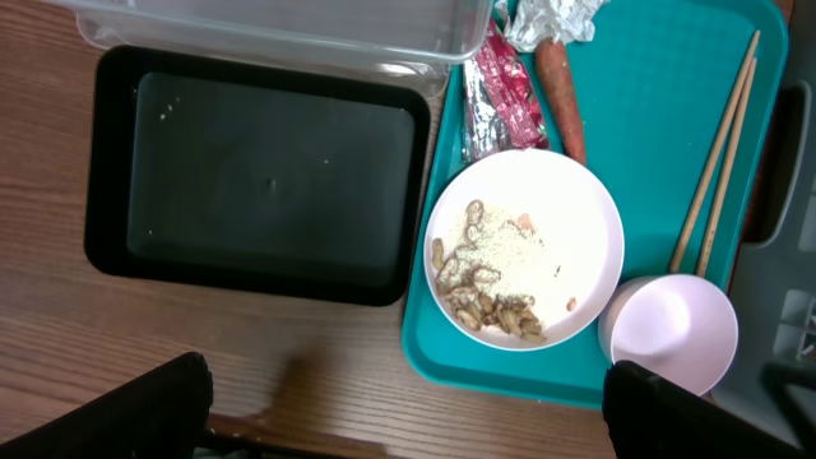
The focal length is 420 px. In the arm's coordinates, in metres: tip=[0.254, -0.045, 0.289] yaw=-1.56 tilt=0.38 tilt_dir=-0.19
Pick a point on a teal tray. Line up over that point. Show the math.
Teal tray: pixel (655, 69)
Going straight down, the gripper lands at: (382, 240)
Gap right in the image ≈ 0.257 m
Gap up in the image ≈ 0.165 m
Image right, in the arm's axes = (cos(yaw), sin(yaw)) = (cos(-1.56), sin(-1.56)) = (0.011, -1.000)
Image up, in the arm's axes = (-sin(yaw), cos(yaw)) = (1.000, 0.011)
Move = gap right × image right + gap up × image up = 0.257 × (0.011, -1.000) + 0.165 × (1.000, 0.011) = (0.168, -0.255) m
New position = tip + move = (0.254, -0.045) + (0.168, -0.255) = (0.422, -0.300) m
Length of the move = √(0.168² + (-0.255)²) = 0.305 m
Lined up to begin with (within 0.02 m)? 0.305 ≥ 0.02, so no
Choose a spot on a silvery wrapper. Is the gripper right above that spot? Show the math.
Silvery wrapper: pixel (556, 19)
Going straight down, the gripper lands at: (382, 240)
Gap right in the image ≈ 0.145 m
Gap up in the image ≈ 0.193 m
Image right, in the arm's axes = (cos(yaw), sin(yaw)) = (cos(-1.56), sin(-1.56)) = (0.011, -1.000)
Image up, in the arm's axes = (-sin(yaw), cos(yaw)) = (1.000, 0.011)
Move = gap right × image right + gap up × image up = 0.145 × (0.011, -1.000) + 0.193 × (1.000, 0.011) = (0.195, -0.143) m
New position = tip + move = (0.254, -0.045) + (0.195, -0.143) = (0.449, -0.188) m
Length of the move = √(0.195² + (-0.143)²) = 0.242 m
Lined up (within 0.02 m)? 0.242 ≥ 0.02, so no
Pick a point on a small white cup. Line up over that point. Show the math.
Small white cup: pixel (667, 323)
Going straight down, the gripper lands at: (382, 240)
Gap right in the image ≈ 0.282 m
Gap up in the image ≈ -0.080 m
Image right, in the arm's axes = (cos(yaw), sin(yaw)) = (cos(-1.56), sin(-1.56)) = (0.011, -1.000)
Image up, in the arm's axes = (-sin(yaw), cos(yaw)) = (1.000, 0.011)
Move = gap right × image right + gap up × image up = 0.282 × (0.011, -1.000) + (-0.080) × (1.000, 0.011) = (-0.077, -0.283) m
New position = tip + move = (0.254, -0.045) + (-0.077, -0.283) = (0.177, -0.328) m
Length of the move = √((-0.077)² + (-0.283)²) = 0.293 m
Lined up to begin with (within 0.02 m)? 0.293 ≥ 0.02, so no
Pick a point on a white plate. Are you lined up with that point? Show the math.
White plate: pixel (533, 182)
Going straight down, the gripper lands at: (382, 240)
Gap right in the image ≈ 0.139 m
Gap up in the image ≈ 0.056 m
Image right, in the arm's axes = (cos(yaw), sin(yaw)) = (cos(-1.56), sin(-1.56)) = (0.011, -1.000)
Image up, in the arm's axes = (-sin(yaw), cos(yaw)) = (1.000, 0.011)
Move = gap right × image right + gap up × image up = 0.139 × (0.011, -1.000) + 0.056 × (1.000, 0.011) = (0.058, -0.138) m
New position = tip + move = (0.254, -0.045) + (0.058, -0.138) = (0.312, -0.183) m
Length of the move = √(0.058² + (-0.138)²) = 0.150 m
Lined up (within 0.02 m)? 0.150 ≥ 0.02, so no
